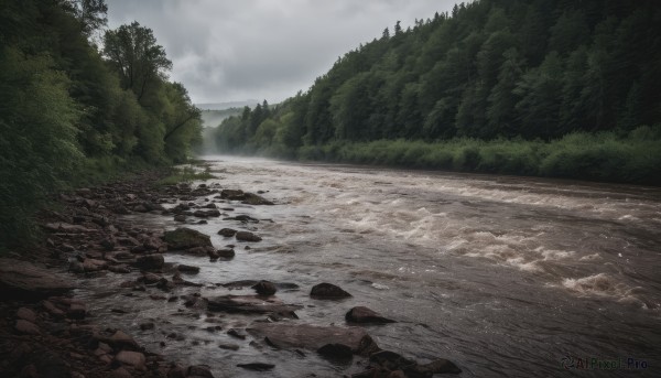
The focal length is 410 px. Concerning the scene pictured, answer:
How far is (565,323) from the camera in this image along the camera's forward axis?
6430 millimetres

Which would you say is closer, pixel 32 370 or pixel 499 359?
pixel 32 370

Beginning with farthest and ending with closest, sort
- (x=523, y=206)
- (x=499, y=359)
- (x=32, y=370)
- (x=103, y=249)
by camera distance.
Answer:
(x=523, y=206) → (x=103, y=249) → (x=499, y=359) → (x=32, y=370)

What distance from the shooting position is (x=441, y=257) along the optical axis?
1031 centimetres

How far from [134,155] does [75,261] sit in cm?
3616

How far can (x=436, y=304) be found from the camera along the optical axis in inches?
283

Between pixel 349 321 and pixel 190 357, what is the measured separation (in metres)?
2.46

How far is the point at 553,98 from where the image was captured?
46938mm

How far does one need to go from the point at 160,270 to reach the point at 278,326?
12.5 ft

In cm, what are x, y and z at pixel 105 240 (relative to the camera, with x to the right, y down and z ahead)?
(-544, 125, 993)

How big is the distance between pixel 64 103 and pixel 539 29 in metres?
74.9

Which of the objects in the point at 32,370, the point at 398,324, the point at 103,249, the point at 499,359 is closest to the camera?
the point at 32,370

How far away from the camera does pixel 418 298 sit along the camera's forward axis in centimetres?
751

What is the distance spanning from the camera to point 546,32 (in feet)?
227

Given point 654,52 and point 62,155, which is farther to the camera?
point 654,52

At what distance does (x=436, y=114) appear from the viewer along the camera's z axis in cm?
6300

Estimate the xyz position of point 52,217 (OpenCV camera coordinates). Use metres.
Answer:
(-7.87, 0.81, 11.64)

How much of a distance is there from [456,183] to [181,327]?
81.5 feet

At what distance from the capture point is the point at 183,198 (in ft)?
68.3

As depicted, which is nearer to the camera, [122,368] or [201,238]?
[122,368]

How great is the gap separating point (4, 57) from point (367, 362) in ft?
29.2

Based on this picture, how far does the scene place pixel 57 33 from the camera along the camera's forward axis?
79.8ft

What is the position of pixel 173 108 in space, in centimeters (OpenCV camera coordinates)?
(-2057, -1054, 5391)
